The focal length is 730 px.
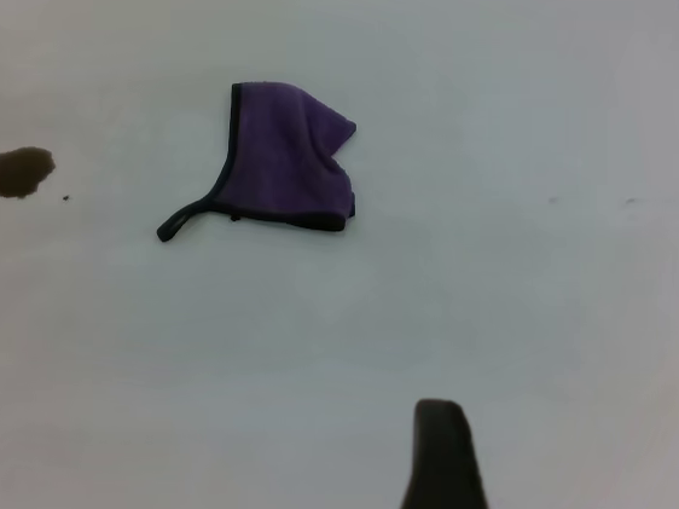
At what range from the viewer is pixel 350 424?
47.9cm

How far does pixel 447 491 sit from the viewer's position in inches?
3.78

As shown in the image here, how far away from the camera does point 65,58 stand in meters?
0.641

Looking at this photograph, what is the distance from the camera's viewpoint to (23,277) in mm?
529

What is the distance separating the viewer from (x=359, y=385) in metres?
0.493

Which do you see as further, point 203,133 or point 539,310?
point 203,133

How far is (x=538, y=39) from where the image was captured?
26.23 inches

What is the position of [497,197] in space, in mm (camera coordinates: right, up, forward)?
(122, 44, 576)

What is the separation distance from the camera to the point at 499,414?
486 mm

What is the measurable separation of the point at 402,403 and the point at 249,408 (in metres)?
0.101

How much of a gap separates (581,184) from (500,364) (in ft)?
0.564

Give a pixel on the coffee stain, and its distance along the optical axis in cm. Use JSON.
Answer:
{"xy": [18, 171], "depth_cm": 57.7}

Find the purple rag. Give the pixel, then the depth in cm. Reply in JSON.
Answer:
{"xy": [286, 158], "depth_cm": 58.2}

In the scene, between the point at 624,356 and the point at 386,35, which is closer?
the point at 624,356

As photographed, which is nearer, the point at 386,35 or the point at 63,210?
the point at 63,210

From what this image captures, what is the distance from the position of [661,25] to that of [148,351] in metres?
0.532

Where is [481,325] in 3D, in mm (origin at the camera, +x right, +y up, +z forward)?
(99, -50, 518)

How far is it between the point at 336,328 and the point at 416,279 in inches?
2.76

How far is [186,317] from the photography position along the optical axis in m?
0.515
